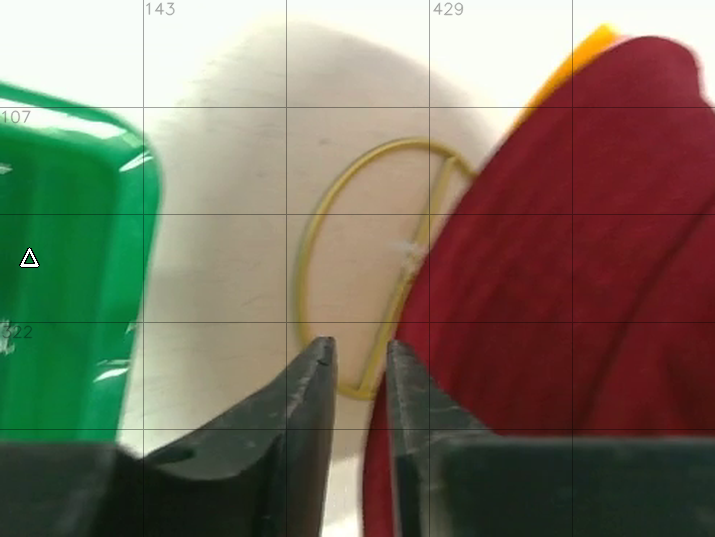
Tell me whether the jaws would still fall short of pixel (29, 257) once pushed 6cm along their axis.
no
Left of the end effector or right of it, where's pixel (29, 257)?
left
